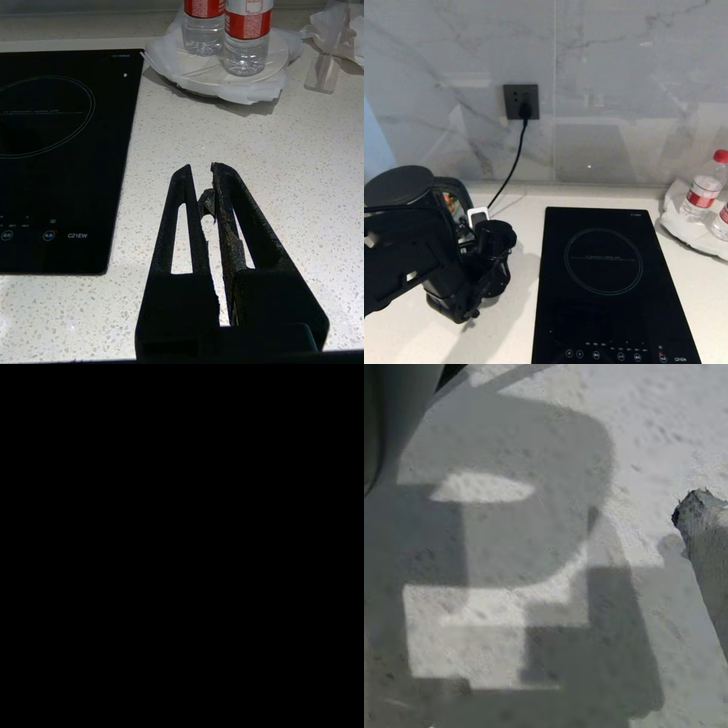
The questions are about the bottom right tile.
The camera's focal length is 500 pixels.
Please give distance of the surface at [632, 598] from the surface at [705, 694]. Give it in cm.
approx 3.7 cm
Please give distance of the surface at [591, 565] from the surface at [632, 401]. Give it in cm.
approx 7.9 cm
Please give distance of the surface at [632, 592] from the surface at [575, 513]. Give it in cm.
approx 3.6 cm
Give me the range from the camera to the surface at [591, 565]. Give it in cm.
Roughly 18.7 cm from the viewpoint.
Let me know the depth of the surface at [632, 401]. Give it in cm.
Somewhere near 22.2 cm.
